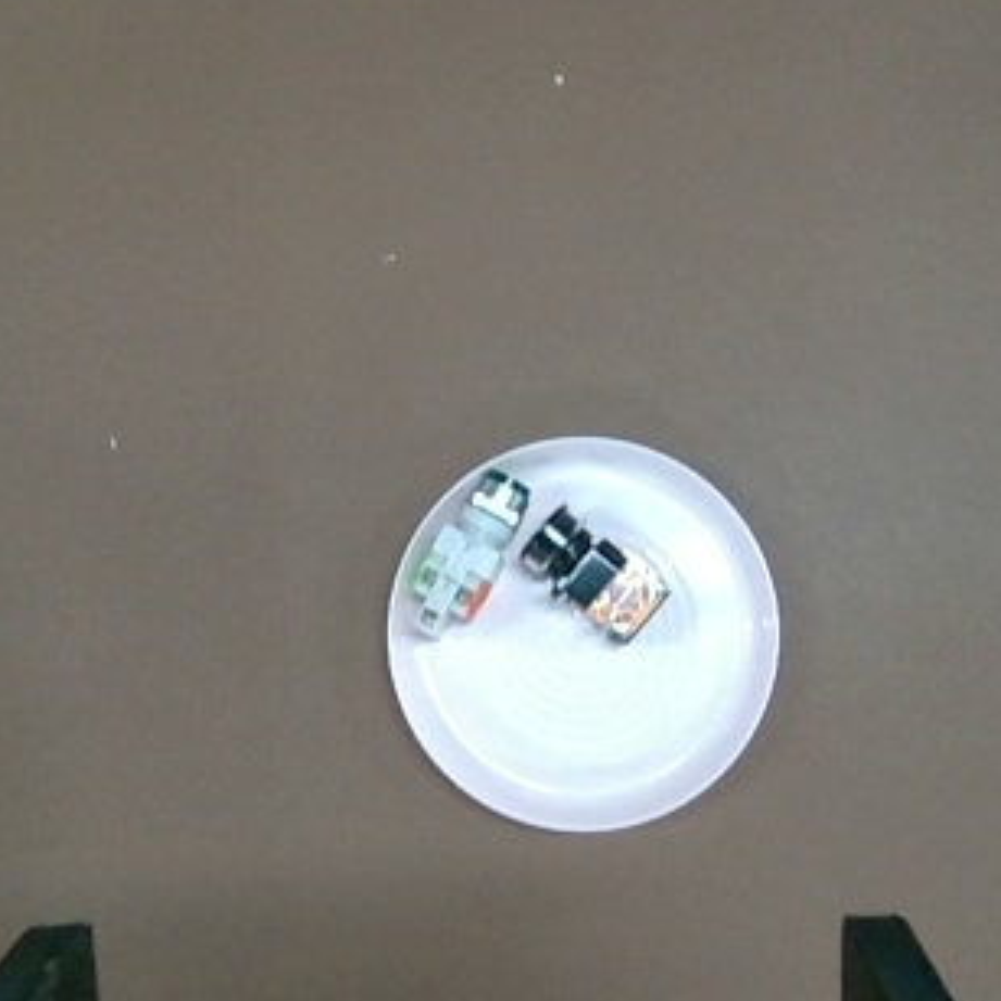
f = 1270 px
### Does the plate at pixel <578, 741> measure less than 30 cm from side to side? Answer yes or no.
yes

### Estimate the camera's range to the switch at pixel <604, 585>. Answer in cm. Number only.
59.4

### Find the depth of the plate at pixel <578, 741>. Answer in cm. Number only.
60.2

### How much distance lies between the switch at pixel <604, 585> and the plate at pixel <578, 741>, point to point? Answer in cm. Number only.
7.6

